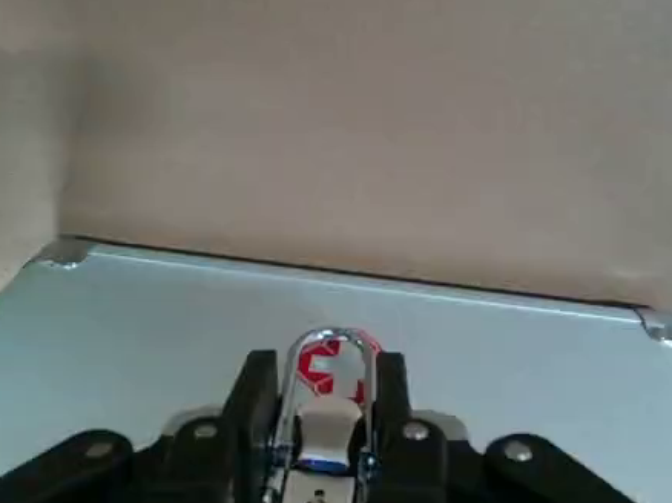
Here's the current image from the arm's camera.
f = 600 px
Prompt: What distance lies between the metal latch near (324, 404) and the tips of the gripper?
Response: 0.5 cm

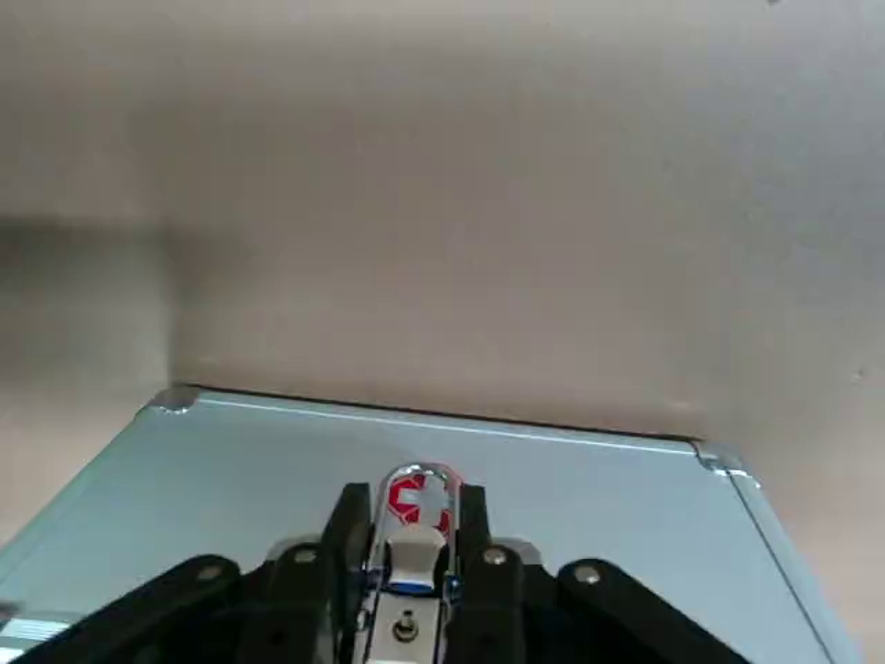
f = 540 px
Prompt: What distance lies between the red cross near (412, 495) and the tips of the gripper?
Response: 2.0 cm

